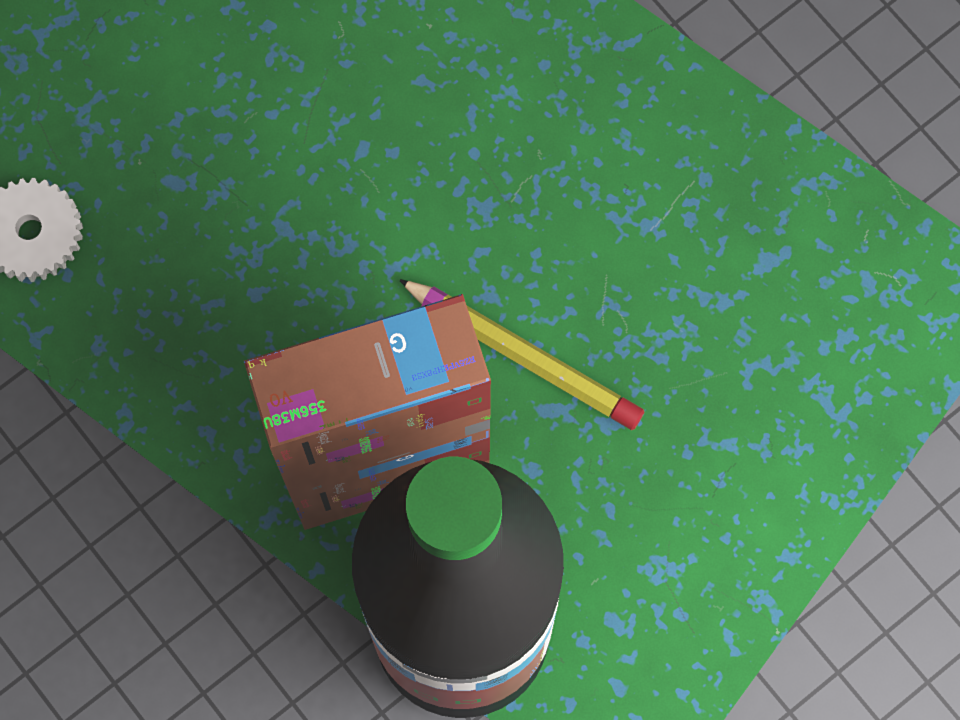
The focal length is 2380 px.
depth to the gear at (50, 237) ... 106.5 centimeters
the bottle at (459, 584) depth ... 79.6 centimeters
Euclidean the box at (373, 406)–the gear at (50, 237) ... 25.6 centimeters
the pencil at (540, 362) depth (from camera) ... 104.9 centimeters
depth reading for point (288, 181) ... 108.0 centimeters
